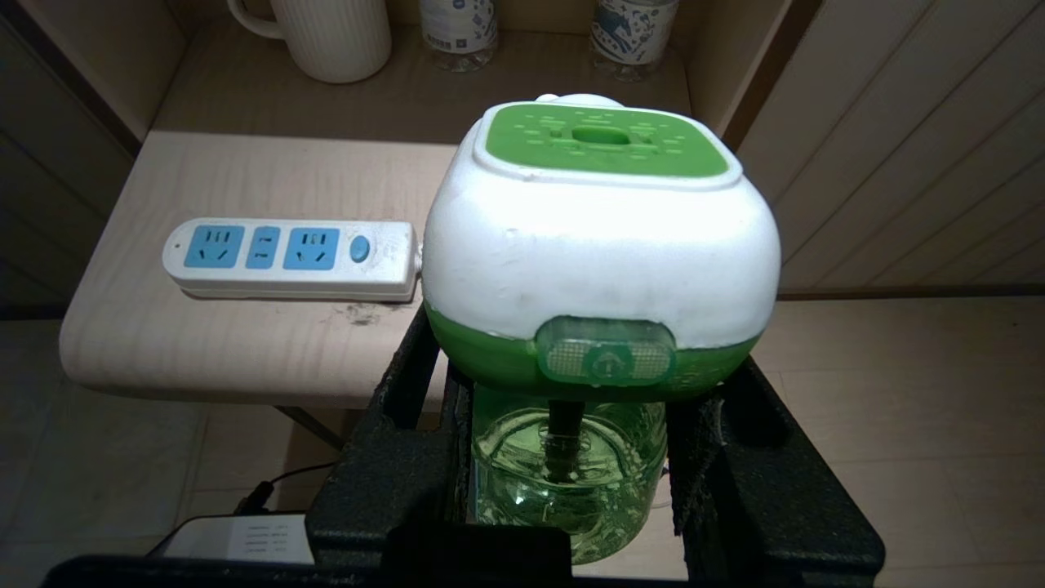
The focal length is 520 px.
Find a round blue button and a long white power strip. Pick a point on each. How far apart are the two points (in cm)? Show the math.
Round blue button: at (361, 246), depth ≈ 36.0 cm
Long white power strip: at (233, 258), depth ≈ 35.5 cm
Offset in the image plane ≈ 8.7 cm
Depth offset = 36.0 − 35.5 = 0.5 cm
Total distance = √(offset in the image plane² + depth offset²) = √(8.7² + 0.5²) = 8.7 cm
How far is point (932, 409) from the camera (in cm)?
110.4
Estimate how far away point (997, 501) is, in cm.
102.1
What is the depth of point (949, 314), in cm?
120.5
